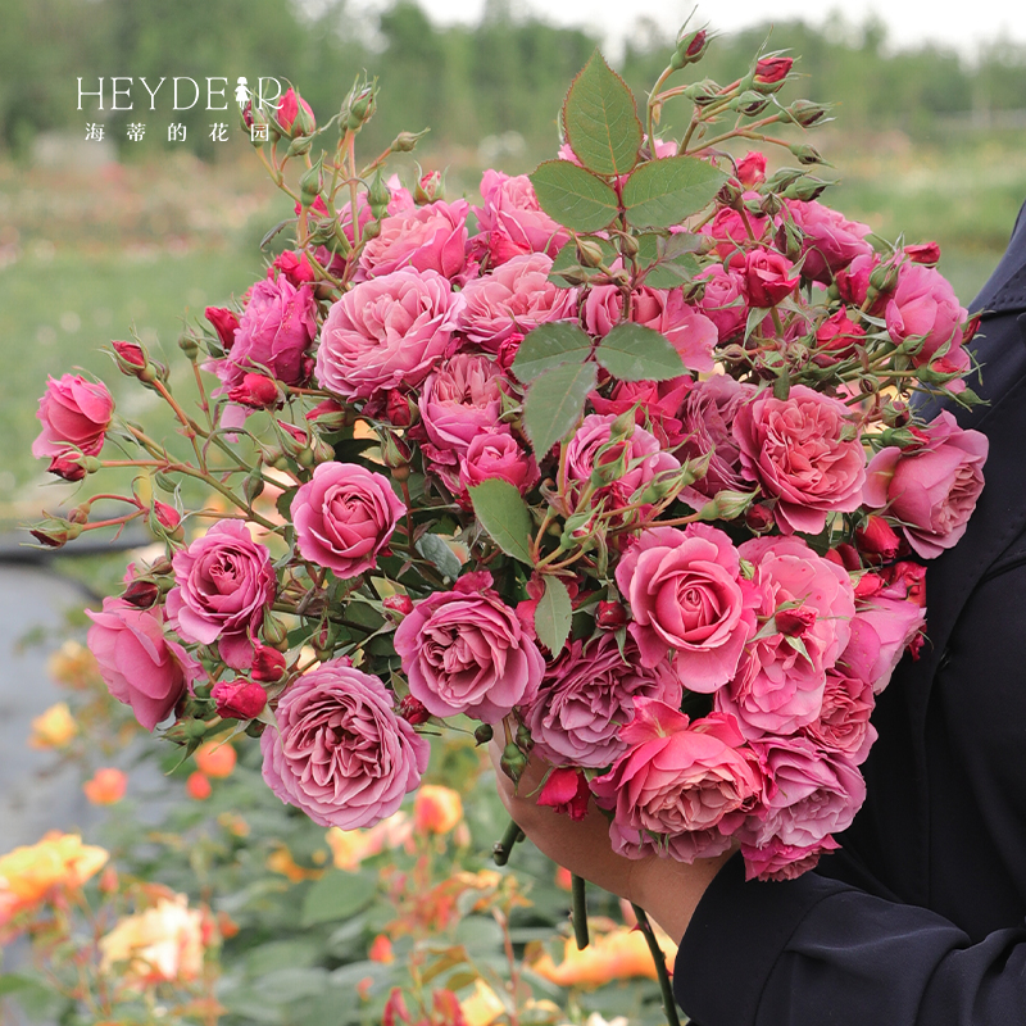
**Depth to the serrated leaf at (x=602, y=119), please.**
69.2cm

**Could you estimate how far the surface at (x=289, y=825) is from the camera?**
162.4cm

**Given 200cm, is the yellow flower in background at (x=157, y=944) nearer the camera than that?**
yes

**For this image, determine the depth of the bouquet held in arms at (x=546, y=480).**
74.1cm

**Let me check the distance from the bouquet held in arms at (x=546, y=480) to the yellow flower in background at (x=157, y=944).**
69.1cm

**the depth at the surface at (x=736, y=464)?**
77.4cm

